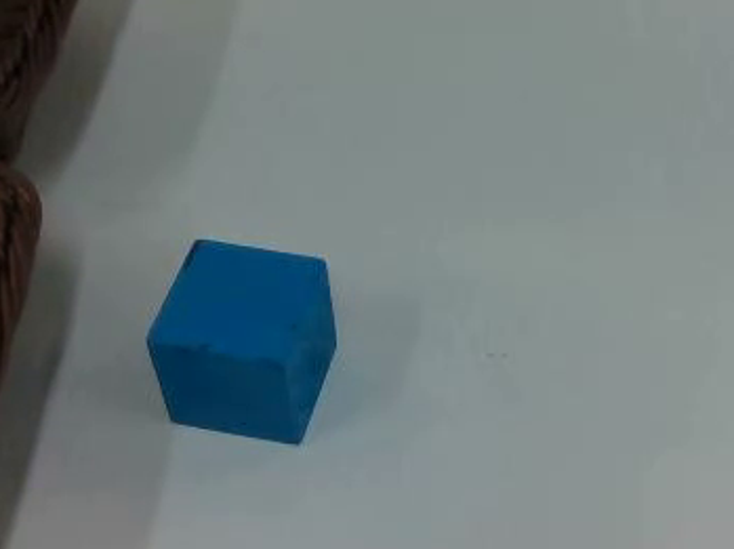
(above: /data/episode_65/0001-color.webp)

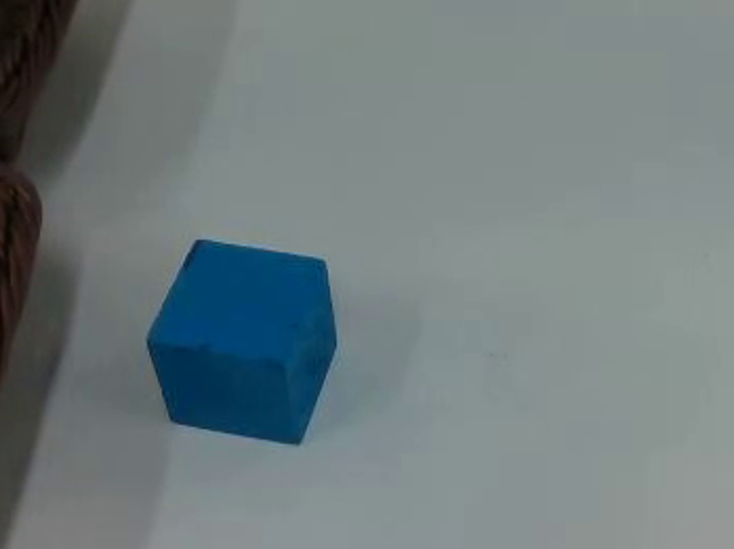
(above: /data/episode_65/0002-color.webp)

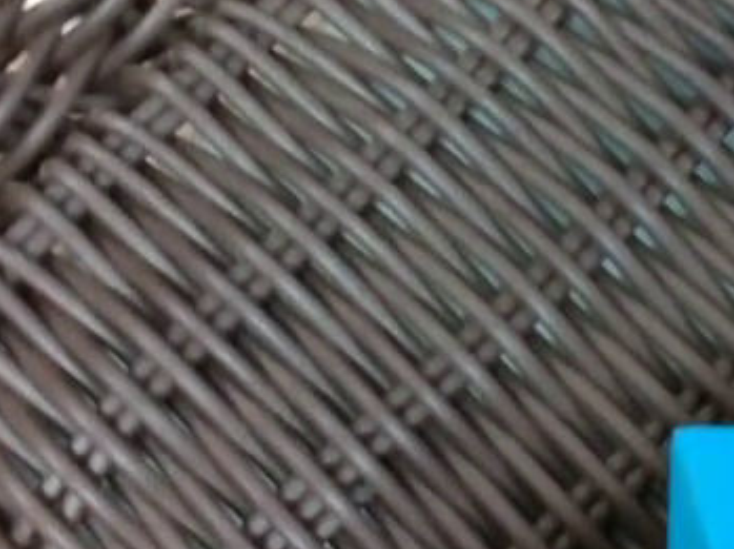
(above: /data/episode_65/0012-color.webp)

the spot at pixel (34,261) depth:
0.160 m.
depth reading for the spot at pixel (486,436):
0.150 m.
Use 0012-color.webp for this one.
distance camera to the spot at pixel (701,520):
0.092 m.
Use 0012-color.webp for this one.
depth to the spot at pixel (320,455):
0.153 m.
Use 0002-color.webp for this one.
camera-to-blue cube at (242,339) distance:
0.439 m.
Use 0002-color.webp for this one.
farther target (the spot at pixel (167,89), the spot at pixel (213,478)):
The spot at pixel (167,89).
